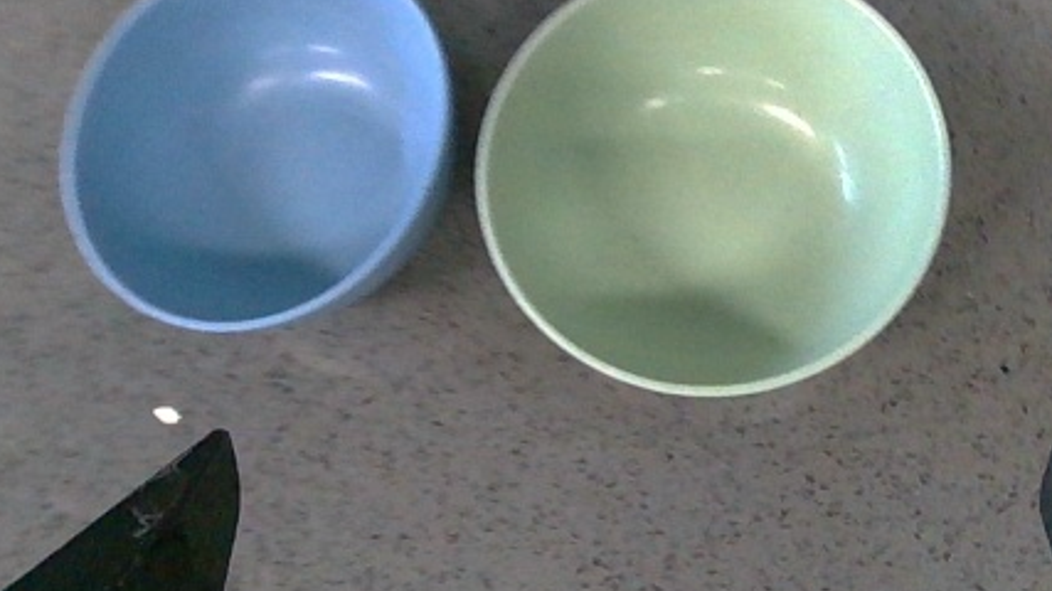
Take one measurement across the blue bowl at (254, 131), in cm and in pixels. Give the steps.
Physical span ≈ 13.0 cm
Opposite edges: (58, 176), (452, 97)
Span in the image = √((452 - 58)² + (176 - 97)²) = 402 px
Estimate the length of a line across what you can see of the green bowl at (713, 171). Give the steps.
Physical span ≈ 13.2 cm
Opposite edges: (474, 176), (949, 176)
Span in the image = 949 - 474 = 475 px
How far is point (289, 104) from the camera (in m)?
0.361
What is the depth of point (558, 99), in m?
0.308
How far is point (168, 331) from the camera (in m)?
0.359
